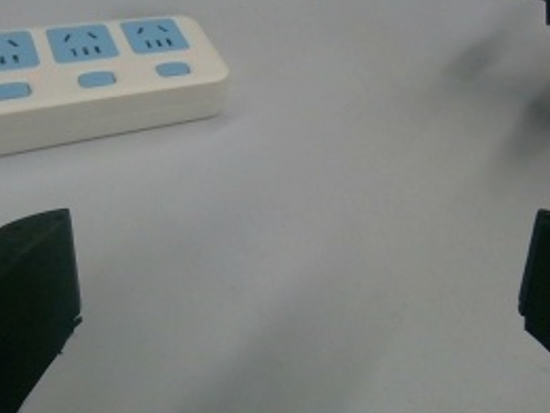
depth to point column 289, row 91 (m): 0.31
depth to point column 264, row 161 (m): 0.27
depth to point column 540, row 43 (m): 0.44
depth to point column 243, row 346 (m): 0.20
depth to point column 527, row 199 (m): 0.30
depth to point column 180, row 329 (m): 0.20
